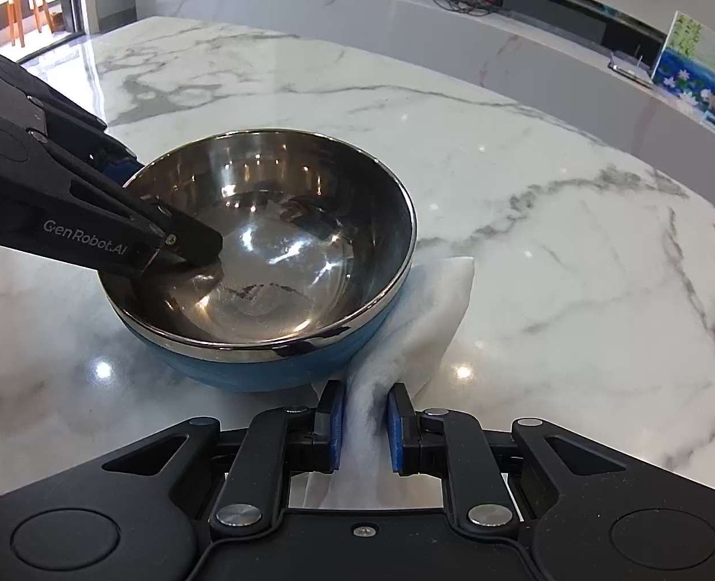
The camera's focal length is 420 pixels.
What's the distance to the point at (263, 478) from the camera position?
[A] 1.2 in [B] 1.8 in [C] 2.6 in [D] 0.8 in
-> C
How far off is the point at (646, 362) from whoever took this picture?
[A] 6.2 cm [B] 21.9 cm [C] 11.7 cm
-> B
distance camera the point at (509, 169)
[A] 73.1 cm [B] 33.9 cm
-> B
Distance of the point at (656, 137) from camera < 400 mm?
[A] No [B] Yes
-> A
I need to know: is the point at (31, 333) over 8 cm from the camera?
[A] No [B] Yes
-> B
